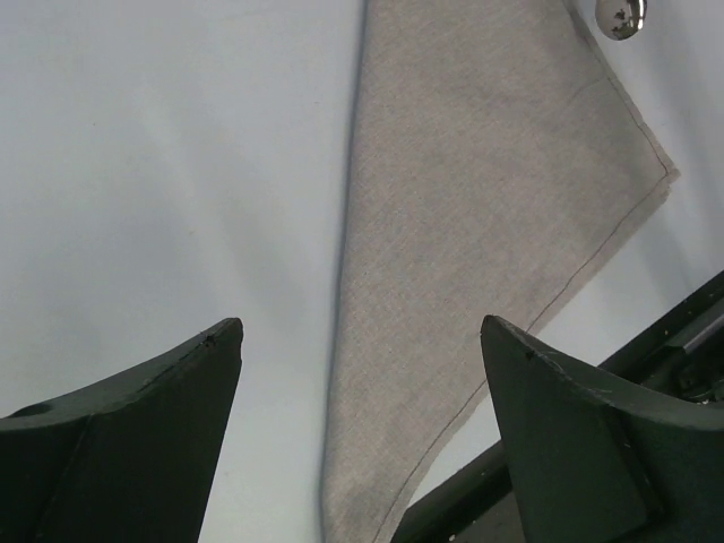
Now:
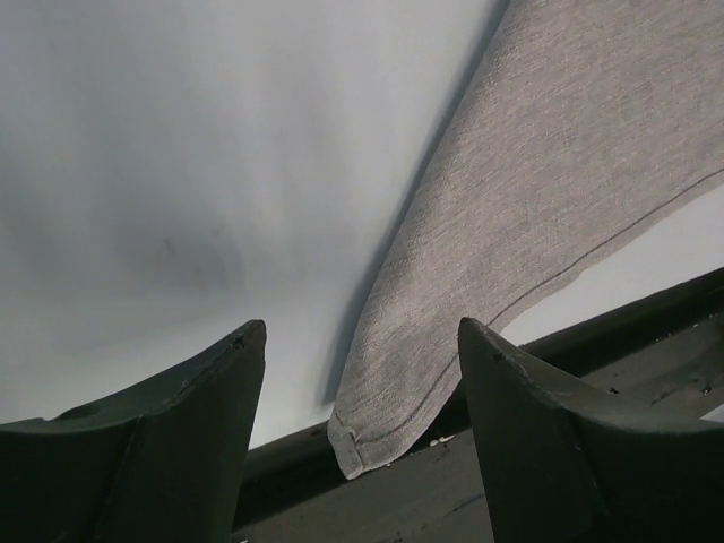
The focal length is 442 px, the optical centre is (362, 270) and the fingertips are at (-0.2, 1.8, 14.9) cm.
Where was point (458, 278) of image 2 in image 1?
[380, 446]
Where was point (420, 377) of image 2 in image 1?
[372, 518]
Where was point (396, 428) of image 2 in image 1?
out of view
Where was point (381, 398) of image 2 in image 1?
[348, 539]
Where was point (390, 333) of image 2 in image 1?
[345, 495]
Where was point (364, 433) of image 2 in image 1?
out of view
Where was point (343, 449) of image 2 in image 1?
out of view
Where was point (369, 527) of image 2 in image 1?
out of view
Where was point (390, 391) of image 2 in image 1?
[352, 534]
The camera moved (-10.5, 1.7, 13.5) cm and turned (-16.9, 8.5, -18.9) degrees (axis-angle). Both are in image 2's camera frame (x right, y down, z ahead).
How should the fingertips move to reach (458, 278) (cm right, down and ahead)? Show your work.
In image 1: (380, 446)
Lens distortion: small
With the camera's turn undone = (380, 446) rotated by (16.9, -8.5, 18.9) degrees = (282, 297)
Disparity in x = 282 - 458 = -176 px
Pixels from centre = 282 - 362 = -80 px
Depth = (focal length * move right - pixels from centre * move ahead) / disparity = (442 * (-10.5) - (-80) * 13.5) / (-176) = (-4641 - (-1080)) / (-176) = -3561 / (-176) = 20.2 cm
Right of the camera = (x - centre x) * depth / focal length = (458 - 362) * 20.2 / 442 = 4.4 cm
Down from the camera = (y - centre y) * depth / focal length = (278 - 270) * 20.2 / 442 = 0.4 cm
From the fingertips = (right, down, depth) - fingertips = (4.4, 0.4, 20.2) - (-0.2, 1.8, 14.9) = (4.6, -1.4, 5.3) cm
If I closed now, would that point be between the fingertips? no
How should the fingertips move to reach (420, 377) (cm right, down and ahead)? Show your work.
In image 1: (372, 518)
Lens distortion: small
With the camera's turn undone = (372, 518) rotated by (16.9, -8.5, 18.9) degrees = (255, 353)
Disparity in x = 255 - 420 = -165 px
Pixels from centre = 255 - 362 = -107 px
Depth = (focal length * move right - pixels from centre * move ahead) / disparity = (442 * (-10.5) - (-107) * 13.5) / (-165) = (-4641 - (-1444.5)) / (-165) = -3196.5 / (-165) = 19.4 cm
Right of the camera = (x - centre x) * depth / focal length = (420 - 362) * 19.4 / 442 = 2.5 cm
Down from the camera = (y - centre y) * depth / focal length = (377 - 270) * 19.4 / 442 = 4.7 cm
From the fingertips = (right, down, depth) - fingertips = (2.5, 4.7, 19.4) - (-0.2, 1.8, 14.9) = (2.7, 2.9, 4.5) cm
If I closed now, would that point be between the fingertips? no
